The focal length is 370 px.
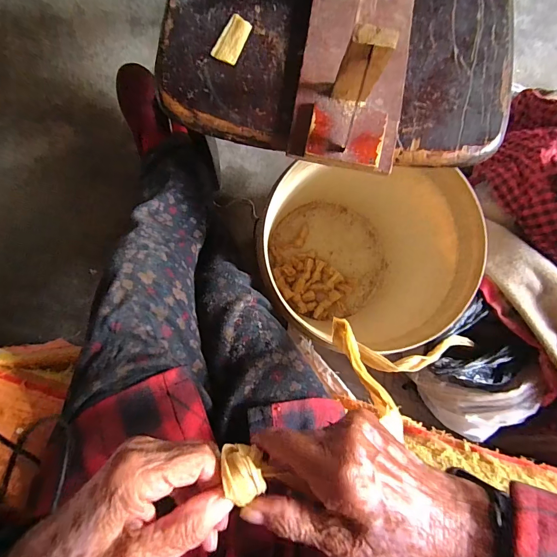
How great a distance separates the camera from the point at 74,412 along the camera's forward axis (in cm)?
36.3

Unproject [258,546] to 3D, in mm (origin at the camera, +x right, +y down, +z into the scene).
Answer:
(-17, 206, 291)

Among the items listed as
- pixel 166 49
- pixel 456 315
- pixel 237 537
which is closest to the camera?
pixel 237 537

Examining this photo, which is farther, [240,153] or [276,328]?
[240,153]

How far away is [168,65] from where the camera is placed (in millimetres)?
414

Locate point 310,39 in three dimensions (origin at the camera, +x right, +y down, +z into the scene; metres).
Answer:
(0.036, -0.279, 0.416)

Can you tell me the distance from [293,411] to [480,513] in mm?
204

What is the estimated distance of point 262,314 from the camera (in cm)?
46.1

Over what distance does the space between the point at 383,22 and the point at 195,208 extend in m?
0.338

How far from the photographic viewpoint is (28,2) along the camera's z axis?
2.761 ft

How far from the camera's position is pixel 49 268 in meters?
0.806

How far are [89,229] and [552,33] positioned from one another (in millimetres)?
1249

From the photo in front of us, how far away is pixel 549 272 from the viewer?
1.761 ft

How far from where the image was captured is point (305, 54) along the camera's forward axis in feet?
1.355

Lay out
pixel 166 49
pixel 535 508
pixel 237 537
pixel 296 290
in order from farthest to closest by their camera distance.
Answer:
pixel 296 290, pixel 166 49, pixel 237 537, pixel 535 508

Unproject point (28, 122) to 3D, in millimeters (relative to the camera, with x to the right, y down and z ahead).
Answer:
(-605, -379, 831)

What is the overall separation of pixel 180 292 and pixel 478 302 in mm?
415

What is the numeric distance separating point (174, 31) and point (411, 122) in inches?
11.91

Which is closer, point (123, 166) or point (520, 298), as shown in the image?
point (520, 298)

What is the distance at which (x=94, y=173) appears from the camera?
0.839m

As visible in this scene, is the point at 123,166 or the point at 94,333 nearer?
the point at 94,333

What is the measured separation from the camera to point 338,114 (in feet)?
1.318

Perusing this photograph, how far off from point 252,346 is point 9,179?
0.781m
